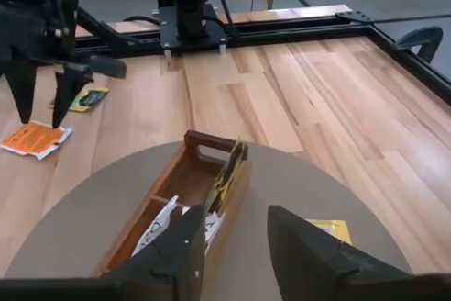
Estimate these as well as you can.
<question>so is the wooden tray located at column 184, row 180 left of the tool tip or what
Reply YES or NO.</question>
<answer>YES.</answer>
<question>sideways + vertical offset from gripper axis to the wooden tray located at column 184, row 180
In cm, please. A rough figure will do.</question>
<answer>Left by 4 cm / down by 7 cm.</answer>
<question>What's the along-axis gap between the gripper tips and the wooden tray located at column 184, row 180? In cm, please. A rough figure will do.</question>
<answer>20 cm.</answer>
